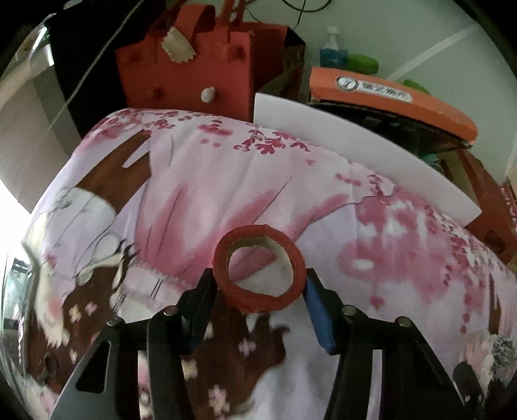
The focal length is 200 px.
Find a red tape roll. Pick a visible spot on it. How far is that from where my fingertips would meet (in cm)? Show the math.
Where the fingertips would meet: pixel (257, 274), depth ~ 13.1 cm
Red tape roll: pixel (248, 302), depth ~ 10.0 cm
Forward = object depth - fingertip depth = 10.0 - 13.1 = -3.1 cm
Right of the fingertips ~ -0.5 cm
Down from the fingertips ~ 0.8 cm
Distance = sqrt(forward**2 + right**2 + down**2) = sqrt((-3.1)**2 + (-0.5)**2 + 0.8**2) = 3.2 cm
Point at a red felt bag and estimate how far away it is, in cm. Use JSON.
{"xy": [239, 56], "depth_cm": 17.9}
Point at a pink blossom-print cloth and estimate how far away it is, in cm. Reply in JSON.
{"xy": [394, 257], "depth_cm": 15.1}
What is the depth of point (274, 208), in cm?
16.6
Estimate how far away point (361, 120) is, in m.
0.206
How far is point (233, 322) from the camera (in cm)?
11.9
